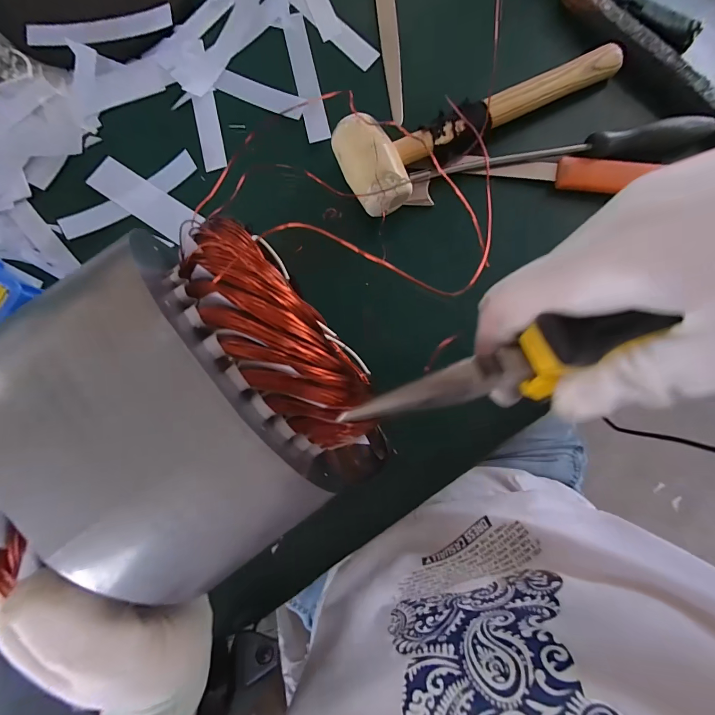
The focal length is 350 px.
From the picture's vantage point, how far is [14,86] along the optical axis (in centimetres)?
31.8

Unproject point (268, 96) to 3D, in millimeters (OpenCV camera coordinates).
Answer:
(-82, -240, 320)

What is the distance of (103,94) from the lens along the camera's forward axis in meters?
0.32

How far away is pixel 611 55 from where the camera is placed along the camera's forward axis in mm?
297

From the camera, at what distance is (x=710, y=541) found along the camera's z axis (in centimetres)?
109.5

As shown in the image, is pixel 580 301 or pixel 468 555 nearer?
pixel 580 301

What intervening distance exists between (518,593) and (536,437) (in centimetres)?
29.9

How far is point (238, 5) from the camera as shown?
1.069ft

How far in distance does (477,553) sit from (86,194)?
45.9cm

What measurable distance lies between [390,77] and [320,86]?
0.210ft

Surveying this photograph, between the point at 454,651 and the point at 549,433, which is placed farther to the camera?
the point at 549,433

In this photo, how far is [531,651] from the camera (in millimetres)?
168

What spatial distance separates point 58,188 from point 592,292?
419 millimetres

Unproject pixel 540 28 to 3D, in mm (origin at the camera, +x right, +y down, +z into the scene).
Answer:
(169, -304, 321)

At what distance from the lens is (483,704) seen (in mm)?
162

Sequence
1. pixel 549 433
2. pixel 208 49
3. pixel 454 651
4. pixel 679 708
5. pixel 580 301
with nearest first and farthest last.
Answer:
pixel 580 301 → pixel 679 708 → pixel 454 651 → pixel 208 49 → pixel 549 433

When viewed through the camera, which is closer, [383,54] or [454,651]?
[454,651]

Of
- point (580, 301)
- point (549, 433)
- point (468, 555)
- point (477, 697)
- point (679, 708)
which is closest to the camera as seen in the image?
point (580, 301)

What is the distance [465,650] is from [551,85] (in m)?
0.41

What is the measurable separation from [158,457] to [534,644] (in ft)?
0.65

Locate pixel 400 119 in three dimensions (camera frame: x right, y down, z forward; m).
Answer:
(0.039, -0.213, 0.311)

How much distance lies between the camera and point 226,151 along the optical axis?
0.32 metres

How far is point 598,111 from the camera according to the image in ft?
1.05
